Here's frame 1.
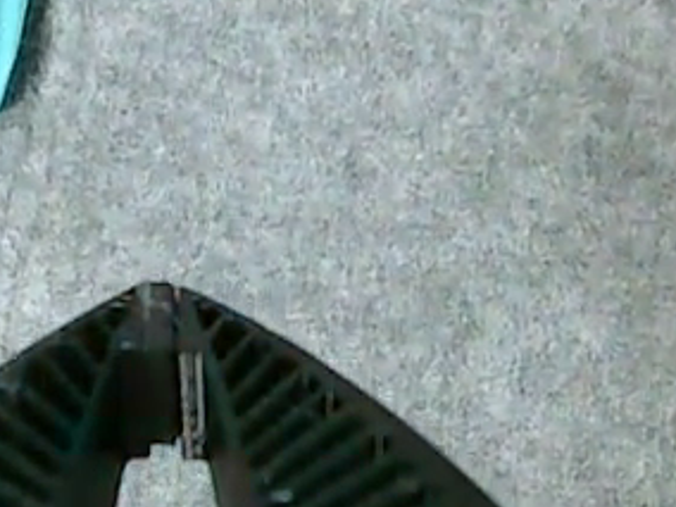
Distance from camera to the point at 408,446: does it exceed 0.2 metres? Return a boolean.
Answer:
False
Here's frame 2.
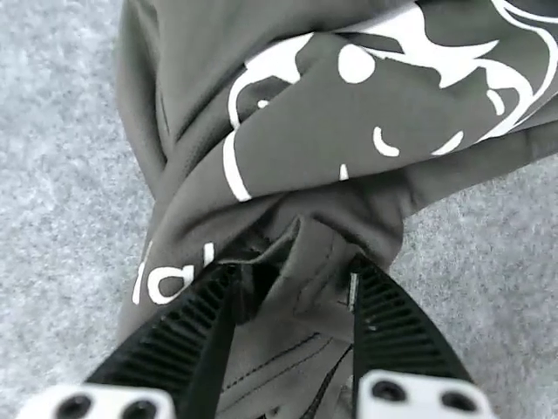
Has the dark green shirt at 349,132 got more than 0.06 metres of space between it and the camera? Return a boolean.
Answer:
True
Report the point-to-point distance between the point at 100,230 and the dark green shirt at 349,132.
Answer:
0.099 metres.
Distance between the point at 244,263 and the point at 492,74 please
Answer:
0.095 metres.
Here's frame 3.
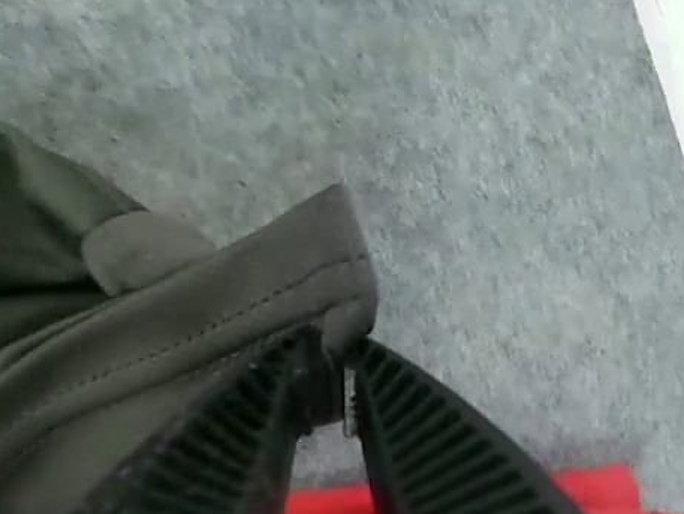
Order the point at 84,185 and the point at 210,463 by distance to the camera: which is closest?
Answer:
The point at 210,463.
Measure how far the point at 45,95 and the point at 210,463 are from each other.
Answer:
0.134 metres.
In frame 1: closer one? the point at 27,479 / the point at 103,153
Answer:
The point at 27,479.
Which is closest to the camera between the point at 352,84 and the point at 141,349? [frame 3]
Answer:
The point at 141,349.
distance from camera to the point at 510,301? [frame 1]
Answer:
0.301 metres.
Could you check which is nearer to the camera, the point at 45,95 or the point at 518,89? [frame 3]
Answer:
The point at 45,95.
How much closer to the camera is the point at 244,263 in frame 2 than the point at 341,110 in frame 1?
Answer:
0.168 metres.
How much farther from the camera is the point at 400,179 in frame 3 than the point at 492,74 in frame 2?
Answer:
0.117 metres.
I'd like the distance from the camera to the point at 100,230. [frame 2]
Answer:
0.152 metres.
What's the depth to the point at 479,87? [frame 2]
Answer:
0.119 metres.
